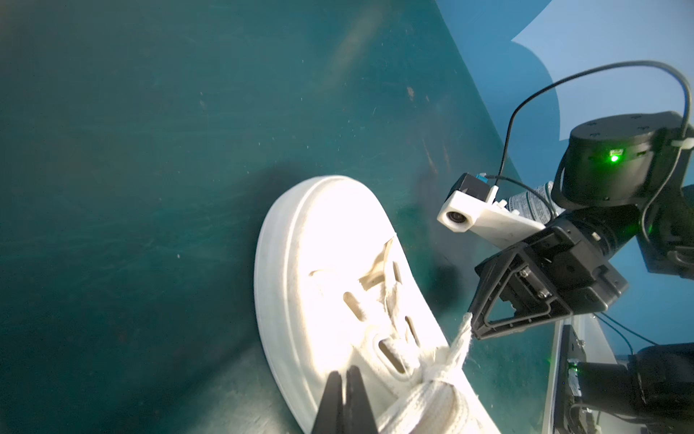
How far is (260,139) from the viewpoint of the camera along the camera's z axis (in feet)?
0.547

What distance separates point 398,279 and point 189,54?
0.602 feet

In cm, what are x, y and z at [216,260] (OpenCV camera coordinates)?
(-6.9, 1.3, 13.3)

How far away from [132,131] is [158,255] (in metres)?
0.062

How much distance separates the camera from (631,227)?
0.683ft

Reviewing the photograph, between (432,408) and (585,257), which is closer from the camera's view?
(432,408)

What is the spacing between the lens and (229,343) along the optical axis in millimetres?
127

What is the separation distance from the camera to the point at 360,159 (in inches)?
8.71

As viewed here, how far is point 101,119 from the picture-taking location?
0.119 metres

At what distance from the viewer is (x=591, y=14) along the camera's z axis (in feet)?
1.291

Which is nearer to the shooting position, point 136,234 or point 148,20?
point 136,234

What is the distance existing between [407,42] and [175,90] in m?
0.324

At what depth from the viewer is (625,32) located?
1.256ft

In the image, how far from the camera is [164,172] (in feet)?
0.423

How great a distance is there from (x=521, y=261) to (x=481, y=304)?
1.99 inches

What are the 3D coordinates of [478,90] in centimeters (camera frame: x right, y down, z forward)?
(27.5, -27.2, 49.4)

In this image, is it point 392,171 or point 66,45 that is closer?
point 66,45
